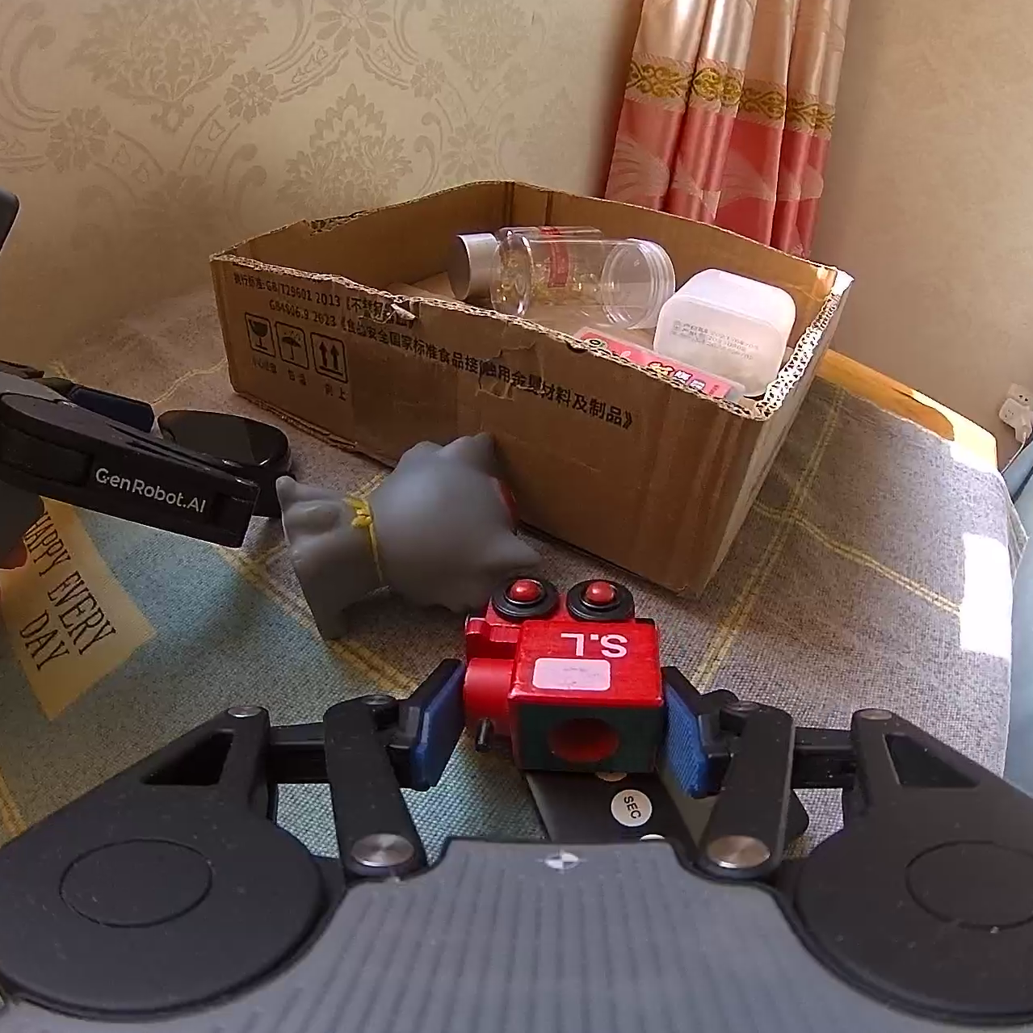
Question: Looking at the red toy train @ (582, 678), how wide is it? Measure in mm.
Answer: 44 mm.

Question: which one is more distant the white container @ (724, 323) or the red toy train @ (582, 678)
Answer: The white container.

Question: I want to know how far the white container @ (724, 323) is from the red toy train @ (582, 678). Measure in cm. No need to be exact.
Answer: 21 cm.

